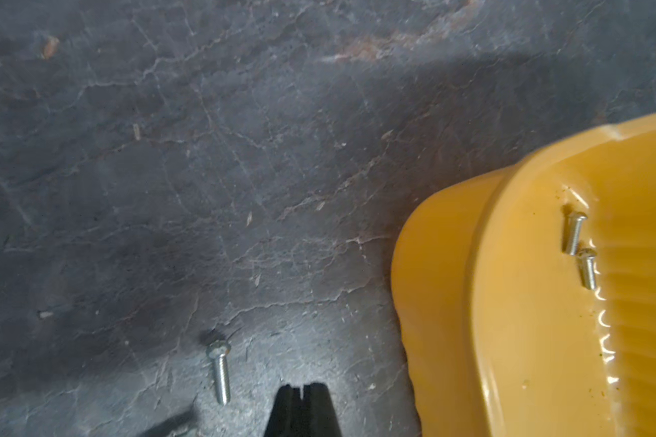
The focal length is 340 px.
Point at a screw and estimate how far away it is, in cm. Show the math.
Position in the image: (218, 351)
Endpoints: (218, 341), (218, 400)
Span in the image = 400 - 341 = 59 px
Actual span: about 2.3 cm
Depth = focal length * actual span / span in the image = 340 * 2.3 / 59 = 13.3 cm
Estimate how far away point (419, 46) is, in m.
0.175
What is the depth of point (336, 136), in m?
0.160
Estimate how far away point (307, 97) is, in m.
0.156
